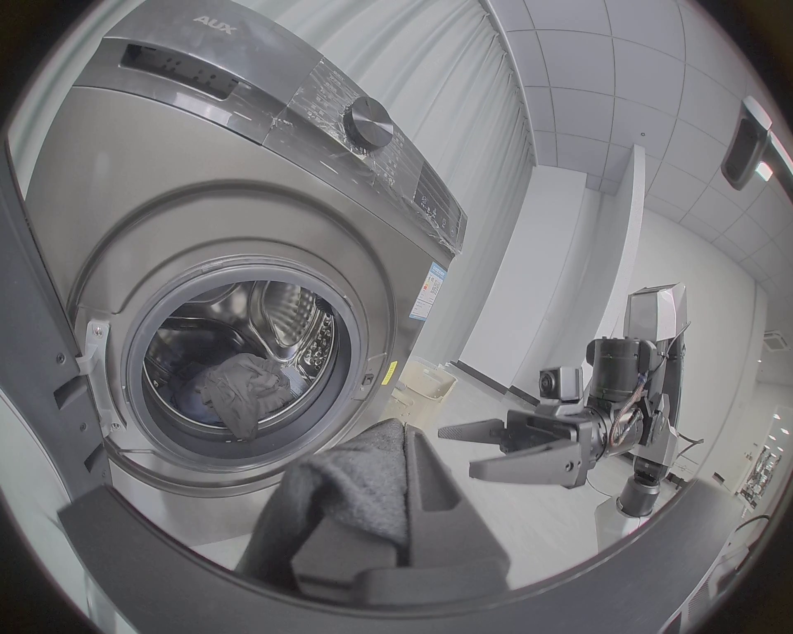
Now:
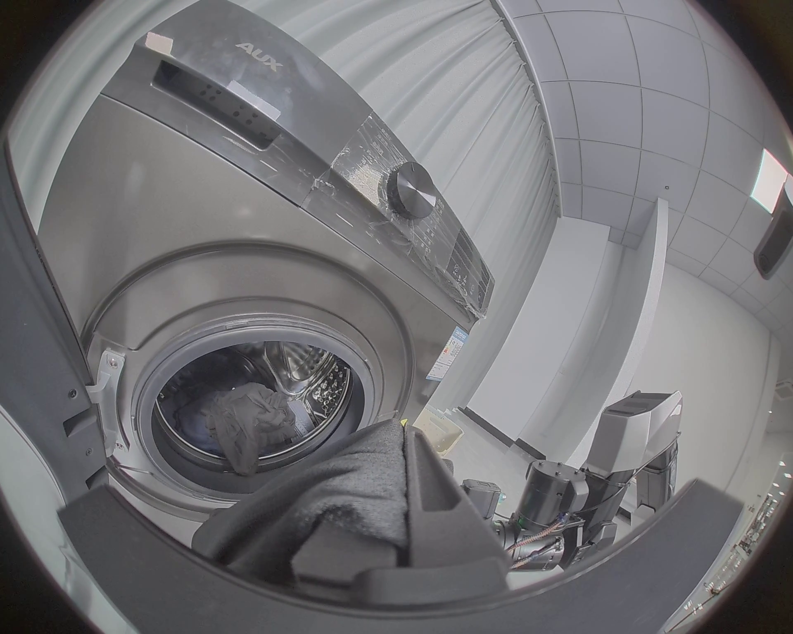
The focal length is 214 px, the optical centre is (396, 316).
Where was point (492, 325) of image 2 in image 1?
[475, 278]
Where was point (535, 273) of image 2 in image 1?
[514, 223]
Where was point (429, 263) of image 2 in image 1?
[395, 194]
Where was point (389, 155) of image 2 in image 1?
[343, 93]
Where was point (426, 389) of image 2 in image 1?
[410, 323]
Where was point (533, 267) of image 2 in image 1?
[511, 217]
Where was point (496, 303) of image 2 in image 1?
[477, 254]
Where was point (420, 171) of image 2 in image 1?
[376, 106]
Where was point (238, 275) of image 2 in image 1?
[209, 218]
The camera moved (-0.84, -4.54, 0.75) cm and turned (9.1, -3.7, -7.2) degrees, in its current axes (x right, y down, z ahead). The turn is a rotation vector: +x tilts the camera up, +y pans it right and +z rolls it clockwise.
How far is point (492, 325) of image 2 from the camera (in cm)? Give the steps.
Match in image 1: (475, 278)
Lens distortion: small
Corrected for the turn = (475, 278) rotated by (-9.1, 3.7, 7.2) degrees = (492, 323)
Shift in y = 323 - 325 = -2 px, too small to triangulate
Depth ≈ 189.5 cm
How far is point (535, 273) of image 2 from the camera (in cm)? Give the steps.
Match in image 1: (514, 223)
Lens distortion: too large to triangulate
Depth ≈ 229.4 cm
